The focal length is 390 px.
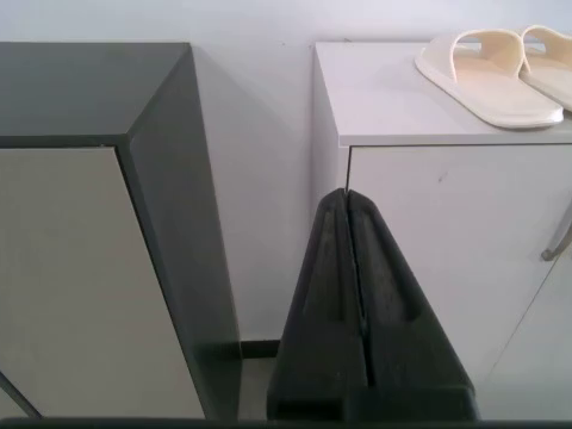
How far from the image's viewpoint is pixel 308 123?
0.407 m

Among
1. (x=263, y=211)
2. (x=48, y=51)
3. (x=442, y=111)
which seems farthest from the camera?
(x=263, y=211)

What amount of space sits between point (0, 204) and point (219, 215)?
0.830 ft

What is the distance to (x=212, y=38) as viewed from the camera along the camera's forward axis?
0.358m

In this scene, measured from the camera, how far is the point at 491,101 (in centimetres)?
22.5

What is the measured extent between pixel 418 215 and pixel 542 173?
7.9cm

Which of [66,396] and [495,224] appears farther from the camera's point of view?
[66,396]

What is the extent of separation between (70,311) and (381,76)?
28.8 cm

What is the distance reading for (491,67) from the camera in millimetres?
263

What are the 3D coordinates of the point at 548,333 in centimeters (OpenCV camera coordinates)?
(24.4, 11.0, 33.9)

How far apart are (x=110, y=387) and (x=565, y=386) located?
18.88 inches

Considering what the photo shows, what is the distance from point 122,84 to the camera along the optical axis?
28.0cm

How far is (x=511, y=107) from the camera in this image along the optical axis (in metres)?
0.218

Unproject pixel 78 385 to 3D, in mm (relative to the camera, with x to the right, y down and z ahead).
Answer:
(-186, 153, 358)

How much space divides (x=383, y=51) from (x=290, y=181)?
0.177 meters

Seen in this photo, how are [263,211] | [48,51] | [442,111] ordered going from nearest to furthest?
[442,111]
[48,51]
[263,211]

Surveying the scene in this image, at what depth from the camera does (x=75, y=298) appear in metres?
0.293

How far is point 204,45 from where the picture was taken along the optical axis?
0.362 meters

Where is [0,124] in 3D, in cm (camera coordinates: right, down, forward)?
(-16.2, -5.1, 23.2)

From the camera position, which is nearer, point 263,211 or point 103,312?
point 103,312

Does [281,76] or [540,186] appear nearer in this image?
[540,186]

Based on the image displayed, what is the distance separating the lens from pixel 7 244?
0.262 metres

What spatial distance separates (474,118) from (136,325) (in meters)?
0.284
